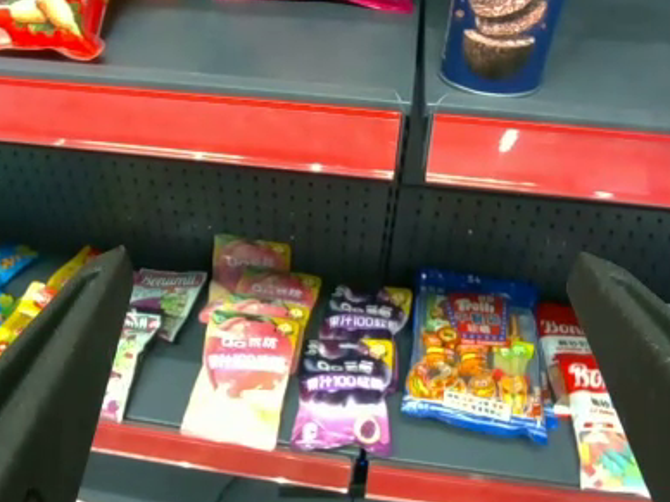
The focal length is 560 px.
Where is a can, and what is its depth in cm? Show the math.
Pixel: (506, 7)
Edge pixels: (447, 22), (549, 39)
Size in pixels = √((549 − 447)² + (39 − 22)²) = 103 px
Physical size ≈ 5.9 cm
Distance = focal length × physical size ÷ size in pixels = 560 × 5.9 ÷ 103 = 32.1 cm
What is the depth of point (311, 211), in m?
0.74
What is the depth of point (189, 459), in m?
0.62
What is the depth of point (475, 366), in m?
0.66
